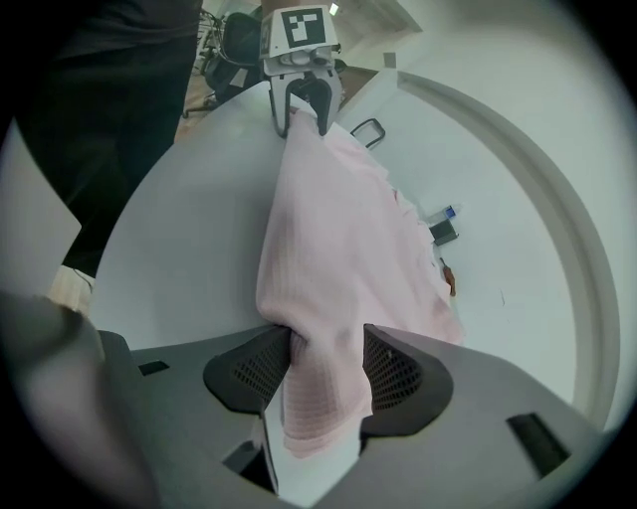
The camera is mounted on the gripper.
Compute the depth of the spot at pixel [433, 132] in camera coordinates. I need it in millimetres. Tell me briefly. The range from the camera to the spot at pixel [433, 132] is 782mm.
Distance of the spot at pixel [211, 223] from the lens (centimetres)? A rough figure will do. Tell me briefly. Looking through the camera, the spot at pixel [211, 223] is about 11cm away.
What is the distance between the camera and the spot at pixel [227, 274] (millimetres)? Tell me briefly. From the viewpoint of this photo, the spot at pixel [227, 274] is 102mm away.
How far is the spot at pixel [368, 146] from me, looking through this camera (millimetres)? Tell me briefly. The spot at pixel [368, 146] is at a depth of 1258mm.
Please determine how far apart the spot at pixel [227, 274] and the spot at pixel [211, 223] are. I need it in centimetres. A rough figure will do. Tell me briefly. The distance separating the spot at pixel [227, 274] and the spot at pixel [211, 223] is roughly 5cm.
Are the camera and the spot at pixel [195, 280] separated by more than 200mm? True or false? false
